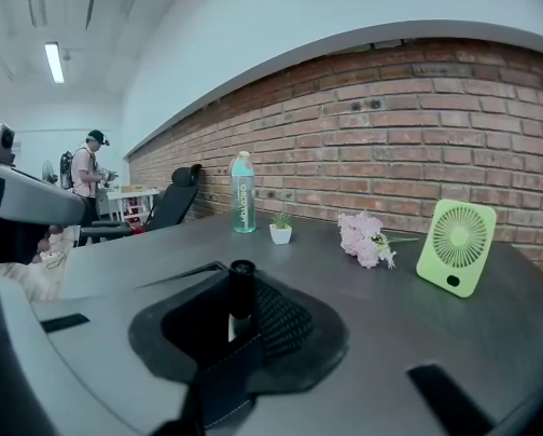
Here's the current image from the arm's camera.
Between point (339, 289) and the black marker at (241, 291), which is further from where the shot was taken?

Point (339, 289) is further.

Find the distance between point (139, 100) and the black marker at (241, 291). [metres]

About 2.89 m, straight-line.

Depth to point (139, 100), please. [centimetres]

Somewhere near 151 cm.

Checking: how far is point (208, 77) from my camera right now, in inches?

It's roughly 27 in from the lens.

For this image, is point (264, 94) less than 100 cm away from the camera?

yes

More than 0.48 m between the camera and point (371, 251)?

no

